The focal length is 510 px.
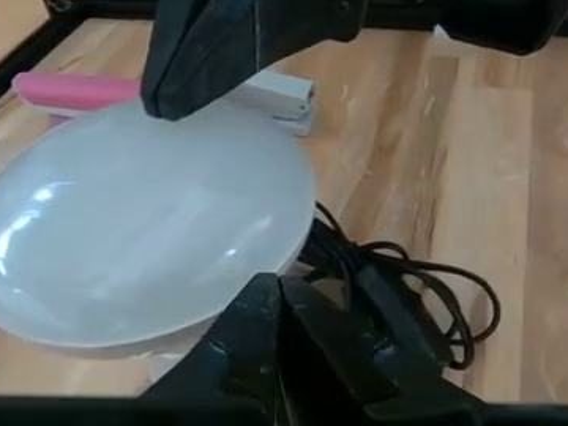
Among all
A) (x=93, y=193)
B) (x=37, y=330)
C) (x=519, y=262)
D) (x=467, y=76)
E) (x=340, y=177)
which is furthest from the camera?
(x=467, y=76)

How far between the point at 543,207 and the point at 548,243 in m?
0.03

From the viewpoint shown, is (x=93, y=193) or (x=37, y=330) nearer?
(x=37, y=330)

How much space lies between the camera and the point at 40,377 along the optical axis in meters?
0.27

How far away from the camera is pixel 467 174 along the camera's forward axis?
354 mm

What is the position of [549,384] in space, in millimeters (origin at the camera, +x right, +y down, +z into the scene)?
(123, 80, 257)

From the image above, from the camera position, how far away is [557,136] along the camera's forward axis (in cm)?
37.2

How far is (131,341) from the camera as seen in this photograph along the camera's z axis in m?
0.11

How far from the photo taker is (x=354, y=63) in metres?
0.45

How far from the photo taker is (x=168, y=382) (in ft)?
0.20

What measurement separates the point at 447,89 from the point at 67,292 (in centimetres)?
37.0

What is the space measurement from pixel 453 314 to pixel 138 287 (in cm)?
20.0

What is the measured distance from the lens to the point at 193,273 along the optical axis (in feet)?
0.38

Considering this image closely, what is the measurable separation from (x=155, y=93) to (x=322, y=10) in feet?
0.21

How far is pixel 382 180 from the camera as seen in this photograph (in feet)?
1.17

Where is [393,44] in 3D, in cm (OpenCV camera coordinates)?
(9.5, -14.9, 46.7)

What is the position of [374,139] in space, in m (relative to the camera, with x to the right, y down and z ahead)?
(0.064, -0.054, 0.385)

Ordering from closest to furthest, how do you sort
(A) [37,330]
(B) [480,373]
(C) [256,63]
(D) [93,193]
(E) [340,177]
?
(A) [37,330], (D) [93,193], (C) [256,63], (B) [480,373], (E) [340,177]

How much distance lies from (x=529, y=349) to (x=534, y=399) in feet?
0.09

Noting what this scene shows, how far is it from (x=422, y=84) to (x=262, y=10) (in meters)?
0.31

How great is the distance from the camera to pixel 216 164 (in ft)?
0.43

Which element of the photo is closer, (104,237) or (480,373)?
(104,237)

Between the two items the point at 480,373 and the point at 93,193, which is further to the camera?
the point at 480,373
